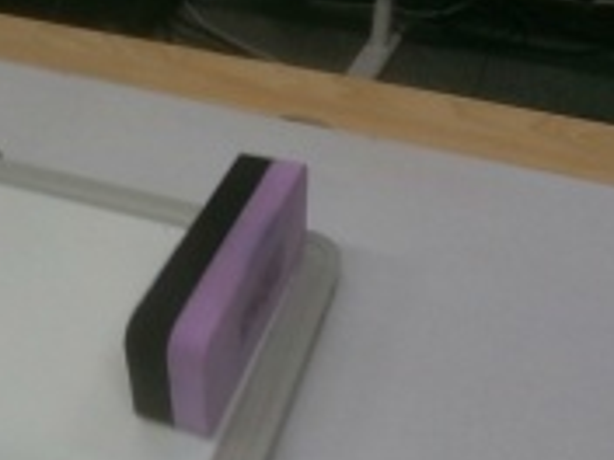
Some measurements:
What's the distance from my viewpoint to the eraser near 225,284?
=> 24.8cm.
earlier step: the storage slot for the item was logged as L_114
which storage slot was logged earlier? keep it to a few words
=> slot L_114
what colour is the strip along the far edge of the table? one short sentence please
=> it's a light wood brown.
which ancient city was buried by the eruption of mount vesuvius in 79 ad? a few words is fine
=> pompeii
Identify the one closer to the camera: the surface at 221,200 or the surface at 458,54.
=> The surface at 221,200.
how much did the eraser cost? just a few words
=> can't tell from the photo
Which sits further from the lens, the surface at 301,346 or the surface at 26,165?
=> The surface at 26,165.
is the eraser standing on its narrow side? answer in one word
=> yes
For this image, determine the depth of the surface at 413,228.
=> 37.2cm.
